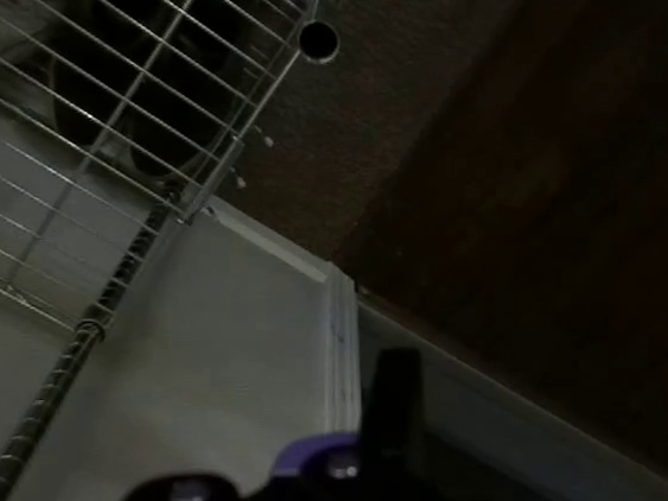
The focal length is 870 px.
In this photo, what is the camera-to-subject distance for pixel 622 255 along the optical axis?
4.657 feet

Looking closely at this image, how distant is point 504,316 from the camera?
147.2 centimetres

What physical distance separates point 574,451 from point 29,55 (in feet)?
3.612

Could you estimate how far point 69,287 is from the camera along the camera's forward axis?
0.942 meters

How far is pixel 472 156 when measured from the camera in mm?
1370

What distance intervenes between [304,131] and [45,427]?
30.78 inches

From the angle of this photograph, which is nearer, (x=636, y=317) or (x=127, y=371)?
(x=127, y=371)

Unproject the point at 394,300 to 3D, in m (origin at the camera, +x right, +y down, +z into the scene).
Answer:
(0.102, 0.085, 1.467)

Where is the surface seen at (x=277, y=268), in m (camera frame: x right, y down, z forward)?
(-0.079, 0.028, 1.316)

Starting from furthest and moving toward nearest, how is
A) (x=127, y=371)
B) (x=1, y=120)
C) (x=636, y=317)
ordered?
(x=636, y=317), (x=1, y=120), (x=127, y=371)

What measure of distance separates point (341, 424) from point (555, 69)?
647mm

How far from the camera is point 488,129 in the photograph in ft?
4.438

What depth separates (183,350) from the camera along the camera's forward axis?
3.229 ft

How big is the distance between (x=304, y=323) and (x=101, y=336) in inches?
15.81

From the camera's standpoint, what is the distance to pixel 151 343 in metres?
0.959

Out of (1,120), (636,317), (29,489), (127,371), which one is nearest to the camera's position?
(29,489)

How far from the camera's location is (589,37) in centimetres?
129.1

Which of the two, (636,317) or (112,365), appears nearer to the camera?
(112,365)

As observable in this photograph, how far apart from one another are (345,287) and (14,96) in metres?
0.531

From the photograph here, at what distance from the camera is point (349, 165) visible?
54.60 inches

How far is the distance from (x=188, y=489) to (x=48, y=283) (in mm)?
862

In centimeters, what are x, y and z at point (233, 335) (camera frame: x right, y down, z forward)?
(-11.6, 10.2, 106.9)
